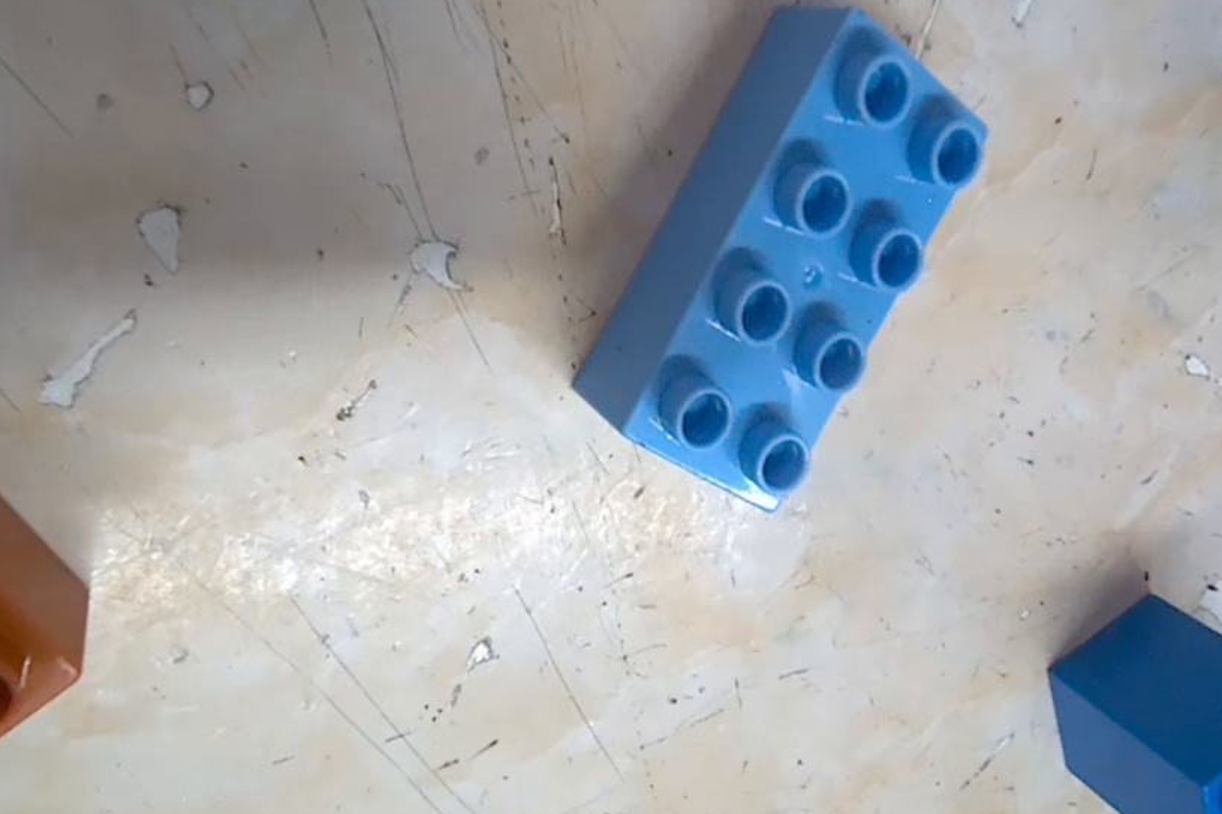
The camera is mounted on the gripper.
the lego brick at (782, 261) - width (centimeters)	3.5
